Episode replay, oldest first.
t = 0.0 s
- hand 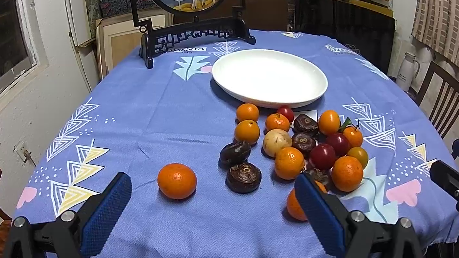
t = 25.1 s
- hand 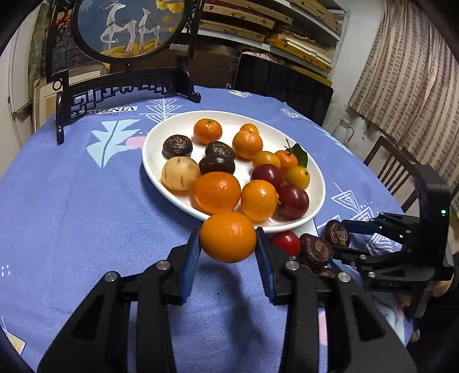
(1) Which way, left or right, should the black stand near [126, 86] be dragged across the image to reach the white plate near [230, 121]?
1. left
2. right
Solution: 2.
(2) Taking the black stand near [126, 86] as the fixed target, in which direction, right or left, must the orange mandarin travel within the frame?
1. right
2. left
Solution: 2.
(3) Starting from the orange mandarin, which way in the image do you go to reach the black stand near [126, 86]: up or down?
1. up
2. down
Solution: 1.
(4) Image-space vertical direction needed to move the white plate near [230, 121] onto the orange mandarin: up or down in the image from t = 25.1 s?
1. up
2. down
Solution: 2.
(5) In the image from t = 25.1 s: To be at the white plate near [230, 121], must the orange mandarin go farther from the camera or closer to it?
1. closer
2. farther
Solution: 2.
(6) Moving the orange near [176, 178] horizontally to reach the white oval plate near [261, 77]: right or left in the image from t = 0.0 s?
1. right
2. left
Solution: 1.
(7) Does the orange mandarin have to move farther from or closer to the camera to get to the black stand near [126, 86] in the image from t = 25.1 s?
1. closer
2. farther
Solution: 2.
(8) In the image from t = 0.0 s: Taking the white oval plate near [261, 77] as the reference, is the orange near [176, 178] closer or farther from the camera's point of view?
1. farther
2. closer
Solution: 2.
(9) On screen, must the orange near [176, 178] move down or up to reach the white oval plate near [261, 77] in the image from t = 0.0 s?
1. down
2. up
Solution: 2.
